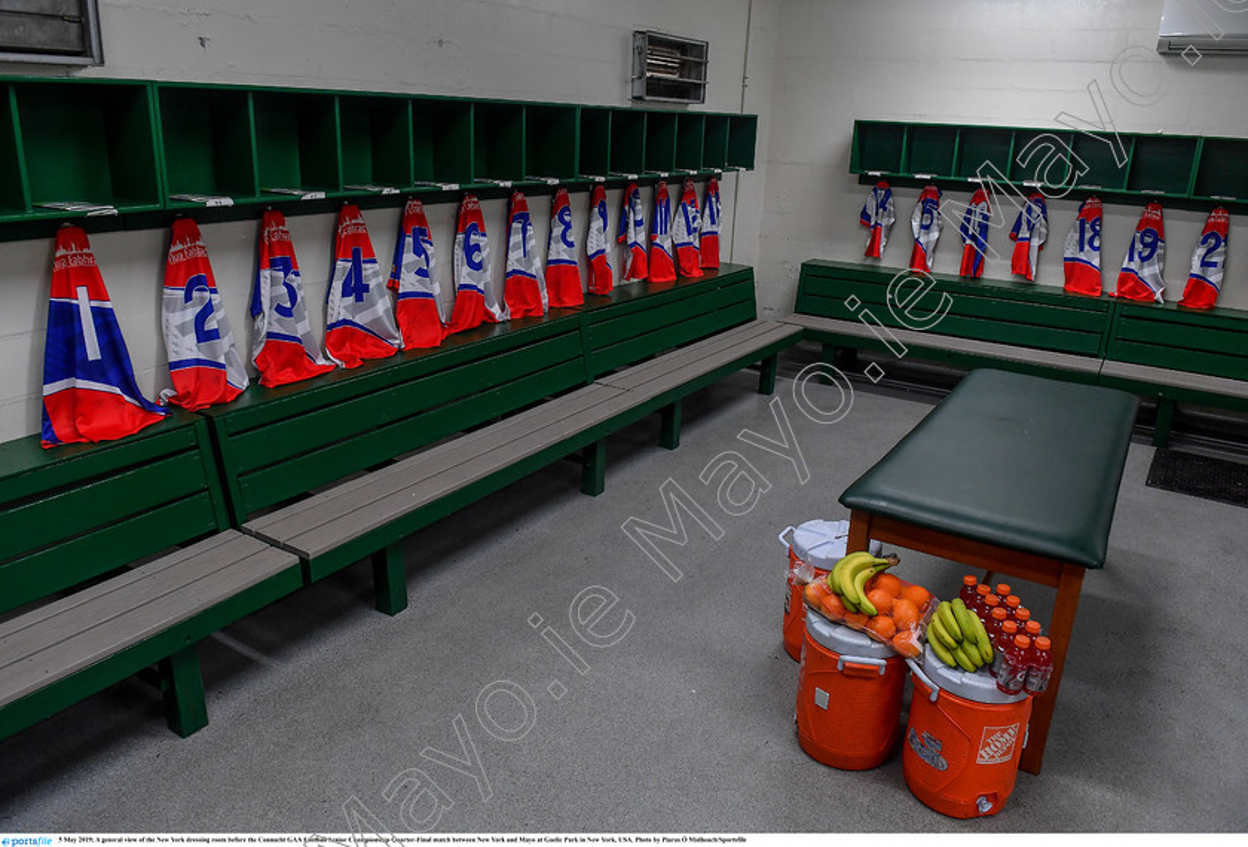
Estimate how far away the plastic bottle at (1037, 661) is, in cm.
229.3
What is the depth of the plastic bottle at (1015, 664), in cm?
228.7
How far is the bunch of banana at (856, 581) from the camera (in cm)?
254.5
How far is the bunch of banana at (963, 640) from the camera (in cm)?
236.9
